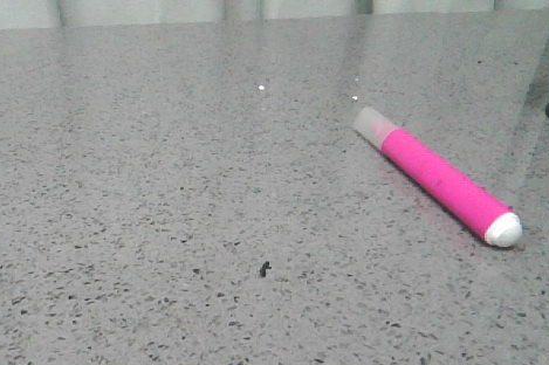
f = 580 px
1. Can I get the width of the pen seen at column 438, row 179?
About 16 millimeters
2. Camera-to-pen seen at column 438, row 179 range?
About 271 millimeters
